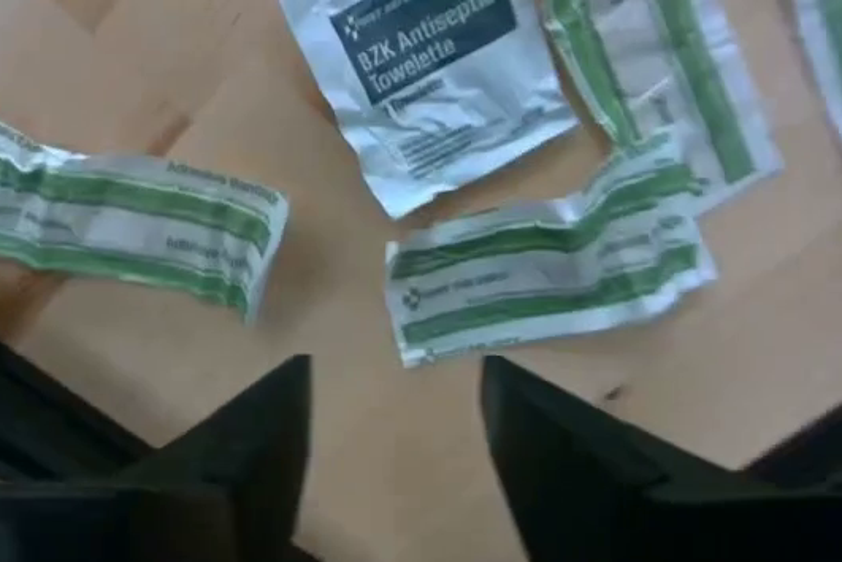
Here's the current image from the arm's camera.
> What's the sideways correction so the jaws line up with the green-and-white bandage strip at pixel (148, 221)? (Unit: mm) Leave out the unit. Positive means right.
-58
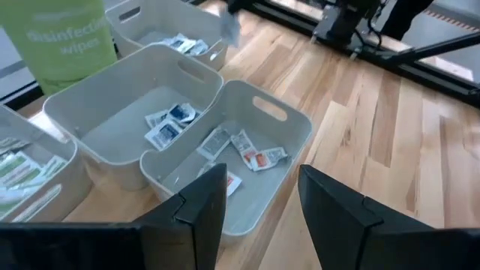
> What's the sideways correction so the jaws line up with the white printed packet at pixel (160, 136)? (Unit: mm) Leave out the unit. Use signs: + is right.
-128
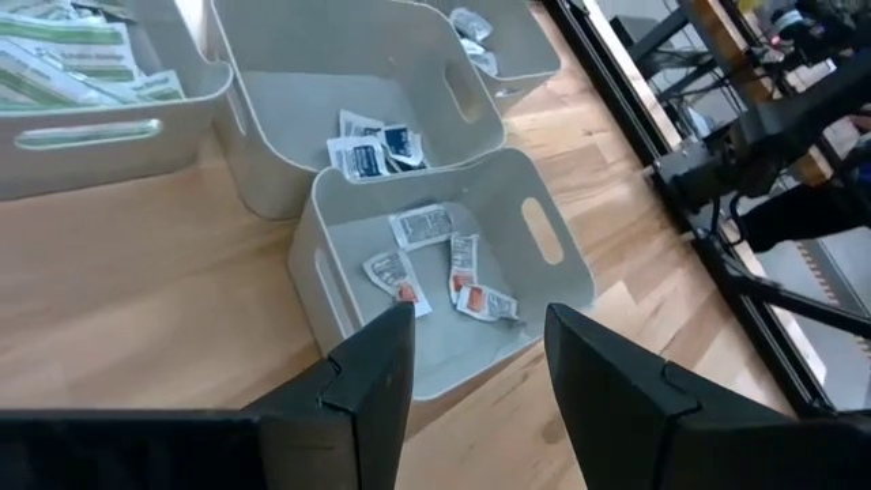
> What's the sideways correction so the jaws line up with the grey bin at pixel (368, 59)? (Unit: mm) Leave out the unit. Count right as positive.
-72
